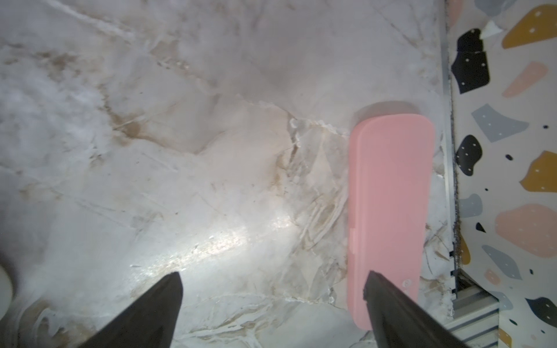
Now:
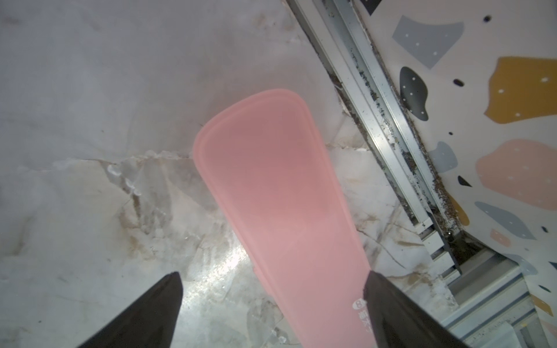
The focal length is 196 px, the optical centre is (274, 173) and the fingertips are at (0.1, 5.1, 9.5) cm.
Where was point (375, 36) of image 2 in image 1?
[457, 108]
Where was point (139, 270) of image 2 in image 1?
[267, 202]
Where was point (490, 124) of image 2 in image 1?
[520, 190]
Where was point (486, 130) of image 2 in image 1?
[516, 193]
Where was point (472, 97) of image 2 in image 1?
[515, 169]
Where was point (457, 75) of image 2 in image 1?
[510, 152]
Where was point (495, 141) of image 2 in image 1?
[519, 202]
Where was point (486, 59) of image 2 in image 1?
[535, 149]
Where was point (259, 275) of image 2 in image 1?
[356, 235]
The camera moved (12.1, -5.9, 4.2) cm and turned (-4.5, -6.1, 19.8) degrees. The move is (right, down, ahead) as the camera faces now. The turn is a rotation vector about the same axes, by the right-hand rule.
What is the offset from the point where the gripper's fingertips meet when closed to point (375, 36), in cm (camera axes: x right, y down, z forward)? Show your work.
In image 1: (457, 108)
Lens distortion: small
Without the rotation = (457, 108) rotated by (4.5, 6.1, -19.8) degrees = (467, 10)
Disparity in x = 467 - 375 = 92 px
Pixels from centre = 467 - 274 = 193 px
Depth = (focal length · move right - pixels from centre · move ahead) / disparity = (196 · 12.1 - 193 · 4.2) / 92 = (2371.6 - 810.6) / 92 = 1561 / 92 = 17.0 cm
Right of the camera ≈ 8.8 cm
Down from the camera ≈ -11.1 cm
Offset = (right, down, depth) - fingertips = (8.8, -11.1, 17.0) - (0.1, 5.1, 9.5) = (8.7, -16.2, 7.5) cm
If I closed now, would that point be between the fingertips? no
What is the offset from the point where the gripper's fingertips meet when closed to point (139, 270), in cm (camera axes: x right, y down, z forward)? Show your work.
In image 1: (267, 202)
Lens distortion: small
Without the rotation = (267, 202) rotated by (4.5, 6.1, -19.8) degrees = (295, 184)
Disparity in x = 295 - 139 = 156 px
Pixels from centre = 295 - 274 = 21 px
Depth = (focal length · move right - pixels from centre · move ahead) / disparity = (196 · 12.1 - 21 · 4.2) / 156 = (2371.6 - 88.2) / 156 = 2283.4 / 156 = 14.6 cm
Right of the camera ≈ -10.1 cm
Down from the camera ≈ 6.8 cm
Offset = (right, down, depth) - fingertips = (-10.1, 6.8, 14.6) - (0.1, 5.1, 9.5) = (-10.2, 1.7, 5.1) cm
If I closed now, would that point be between the fingertips? no
